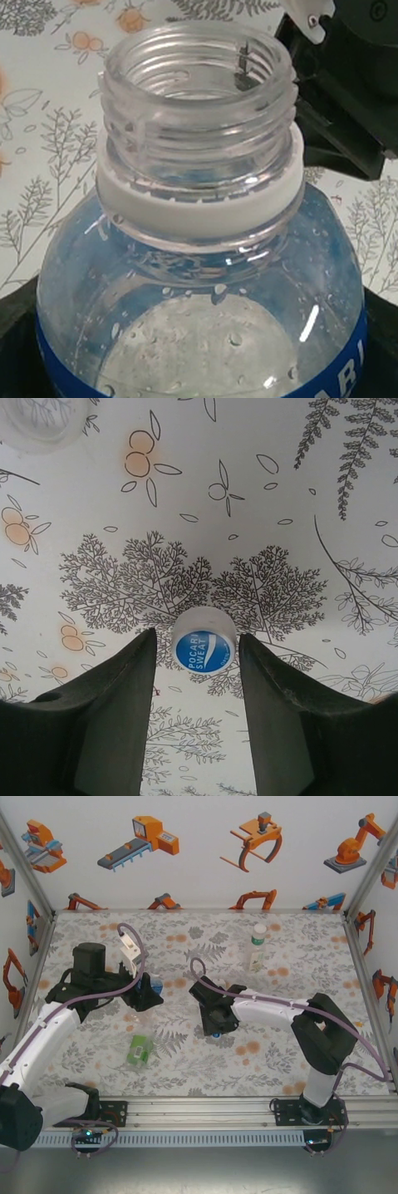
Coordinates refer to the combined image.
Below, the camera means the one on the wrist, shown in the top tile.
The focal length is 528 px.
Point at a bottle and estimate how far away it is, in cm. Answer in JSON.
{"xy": [200, 333], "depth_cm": 8.2}
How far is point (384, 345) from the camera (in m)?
0.089
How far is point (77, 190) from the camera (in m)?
0.336
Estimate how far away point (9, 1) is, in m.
0.349
